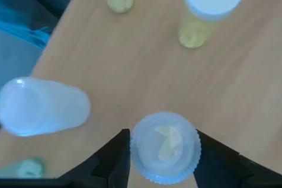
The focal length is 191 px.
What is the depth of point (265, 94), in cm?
14.4
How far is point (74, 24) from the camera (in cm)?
15.8
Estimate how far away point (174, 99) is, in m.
0.15
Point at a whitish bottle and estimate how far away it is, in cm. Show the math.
Location: (43, 108)
Opposite edges: (42, 79), (42, 134)
Span in the image = 134 - 79 = 55 px
Real span: about 3.0 cm
Depth = focal length * real span / span in the image = 191 * 3.0 / 55 = 10.4 cm
